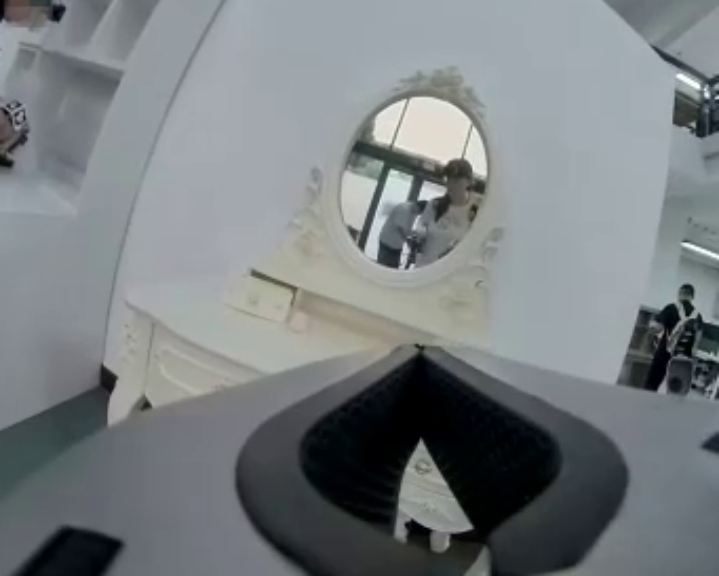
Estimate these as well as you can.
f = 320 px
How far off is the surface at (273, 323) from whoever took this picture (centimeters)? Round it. The surface at (273, 323) sits about 82 centimeters away.
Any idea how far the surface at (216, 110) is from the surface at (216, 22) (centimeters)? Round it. That's roughly 41 centimeters.
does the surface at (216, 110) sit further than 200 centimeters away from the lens no
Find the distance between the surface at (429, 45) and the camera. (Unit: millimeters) It's 848 millimeters away.
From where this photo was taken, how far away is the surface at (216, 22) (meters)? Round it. Maybe 0.97 meters.
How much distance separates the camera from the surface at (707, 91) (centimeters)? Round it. 188 centimeters from the camera.
